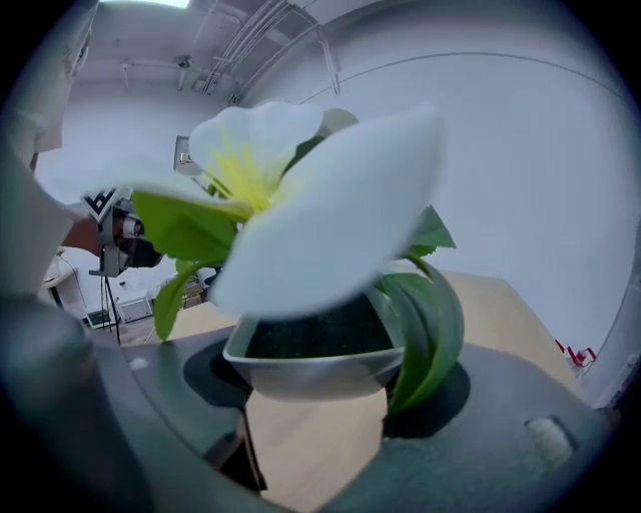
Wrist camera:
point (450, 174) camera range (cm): 58
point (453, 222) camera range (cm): 62
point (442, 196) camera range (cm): 63
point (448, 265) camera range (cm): 66
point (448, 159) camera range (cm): 57
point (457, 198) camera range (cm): 59
